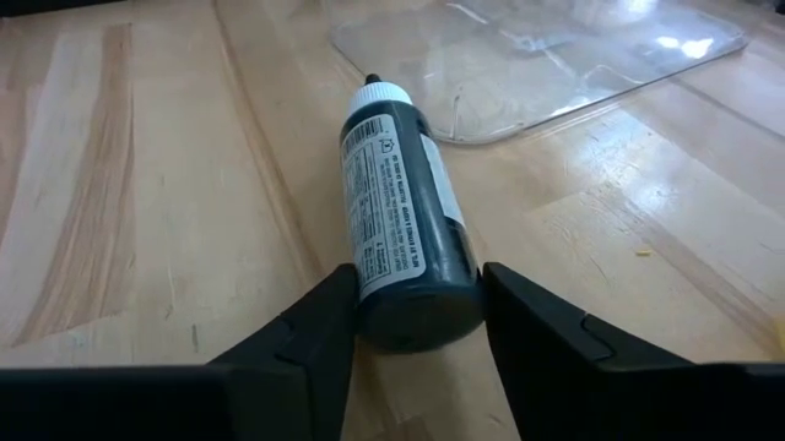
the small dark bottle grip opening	0.032 metres
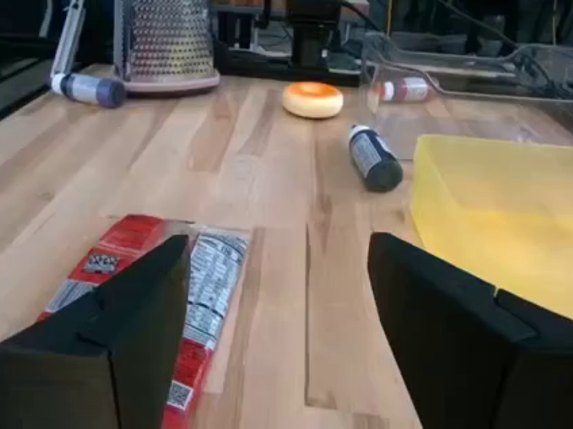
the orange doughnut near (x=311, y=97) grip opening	0.078 metres
